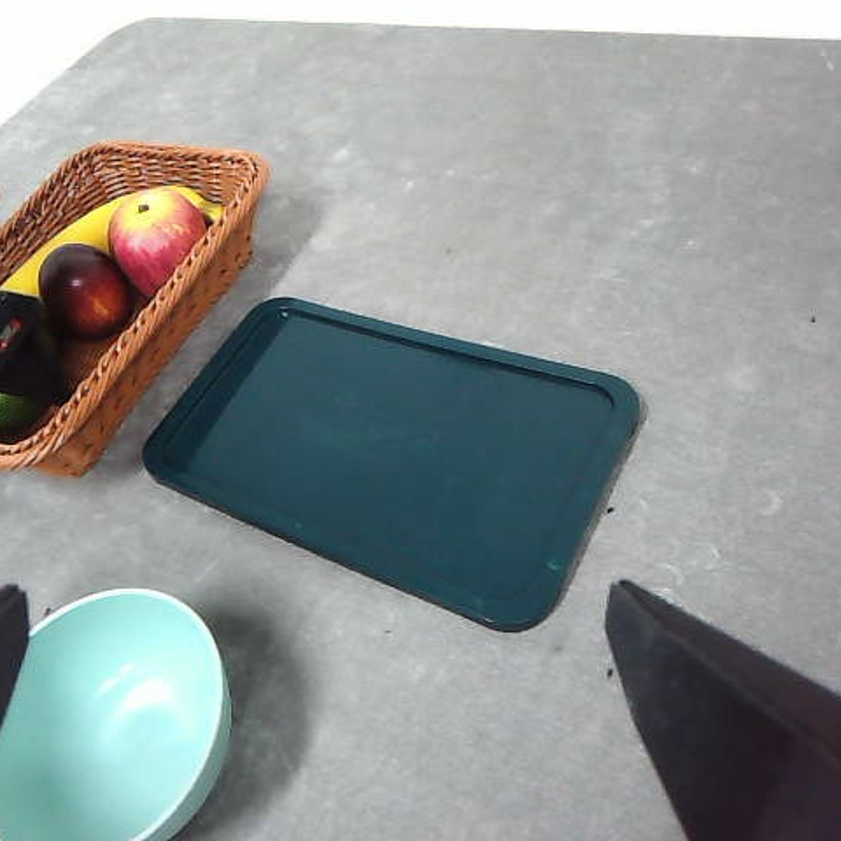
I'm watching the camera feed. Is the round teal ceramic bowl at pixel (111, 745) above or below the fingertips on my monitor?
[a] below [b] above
[a]
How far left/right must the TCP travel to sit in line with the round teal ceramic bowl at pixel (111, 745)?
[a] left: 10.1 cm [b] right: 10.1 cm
[a]
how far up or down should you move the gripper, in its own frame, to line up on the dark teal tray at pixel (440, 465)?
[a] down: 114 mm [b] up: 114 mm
[a]
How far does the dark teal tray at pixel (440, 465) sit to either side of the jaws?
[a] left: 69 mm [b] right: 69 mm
[b]
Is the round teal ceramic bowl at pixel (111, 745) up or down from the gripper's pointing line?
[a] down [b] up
[a]
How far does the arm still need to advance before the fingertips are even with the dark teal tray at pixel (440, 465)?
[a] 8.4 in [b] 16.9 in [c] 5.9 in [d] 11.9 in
[d]
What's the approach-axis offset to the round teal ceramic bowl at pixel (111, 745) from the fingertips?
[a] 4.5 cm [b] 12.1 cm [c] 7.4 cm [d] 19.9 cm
[d]
